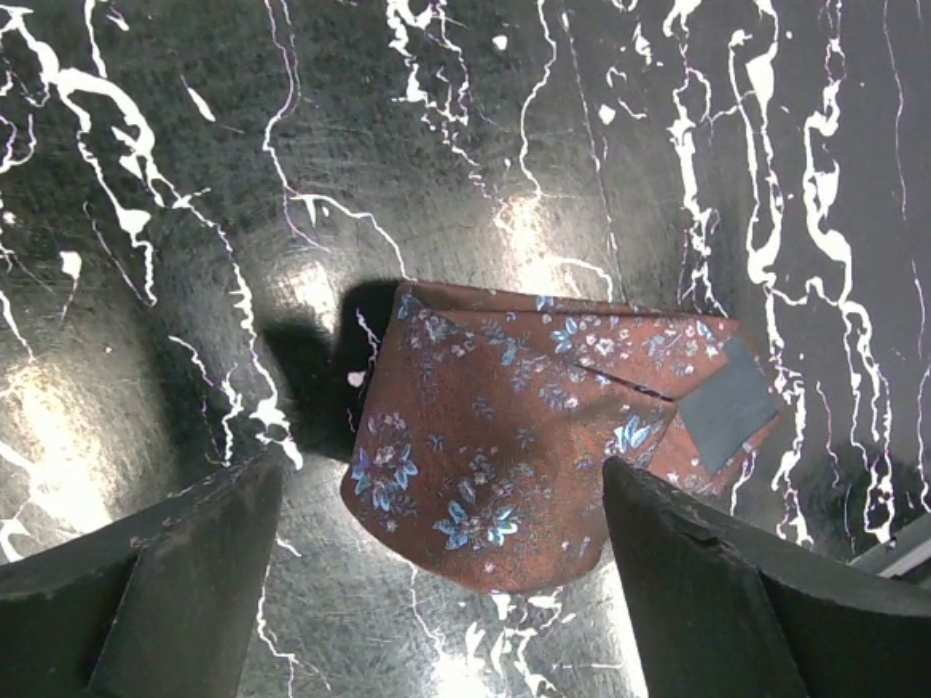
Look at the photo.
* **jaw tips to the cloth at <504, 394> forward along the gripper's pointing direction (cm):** 2.2
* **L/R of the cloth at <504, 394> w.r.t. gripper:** right
